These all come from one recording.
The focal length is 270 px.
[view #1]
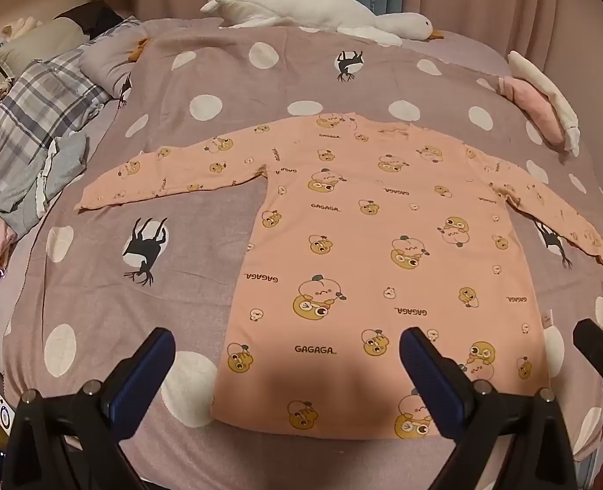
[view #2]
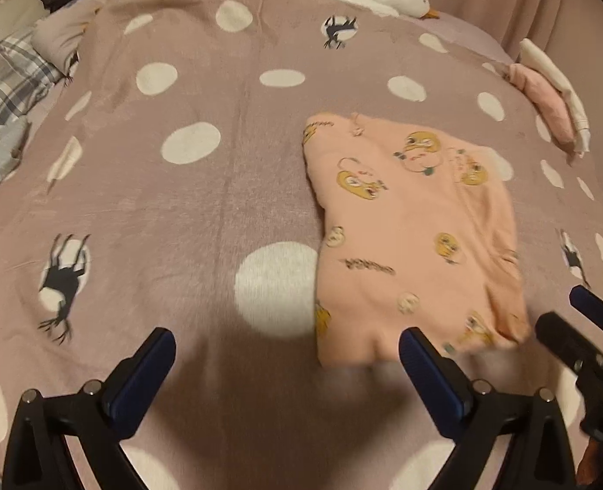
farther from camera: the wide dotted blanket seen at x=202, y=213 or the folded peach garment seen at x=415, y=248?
The wide dotted blanket
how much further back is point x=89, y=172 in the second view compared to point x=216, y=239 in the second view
Roughly 3.1 centimetres
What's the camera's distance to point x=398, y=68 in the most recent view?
Roughly 37.1 centimetres
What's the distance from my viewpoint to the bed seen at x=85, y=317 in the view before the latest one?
Roughly 23.2 centimetres
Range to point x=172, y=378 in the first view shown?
Roughly 20.2 centimetres
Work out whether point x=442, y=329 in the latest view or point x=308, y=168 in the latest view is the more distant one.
Point x=308, y=168 in the latest view
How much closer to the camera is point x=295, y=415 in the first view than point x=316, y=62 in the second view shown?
18.2 centimetres
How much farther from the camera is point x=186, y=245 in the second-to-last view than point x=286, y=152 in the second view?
4.0 centimetres
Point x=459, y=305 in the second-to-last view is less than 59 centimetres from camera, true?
Yes
